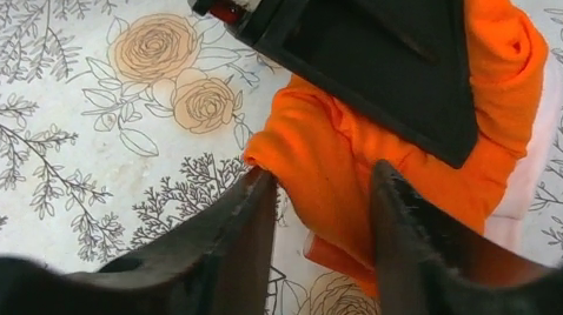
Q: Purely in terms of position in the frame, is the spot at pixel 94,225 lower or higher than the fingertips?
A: lower
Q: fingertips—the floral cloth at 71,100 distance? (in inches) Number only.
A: 5.1
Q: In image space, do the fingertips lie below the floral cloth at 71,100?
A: yes
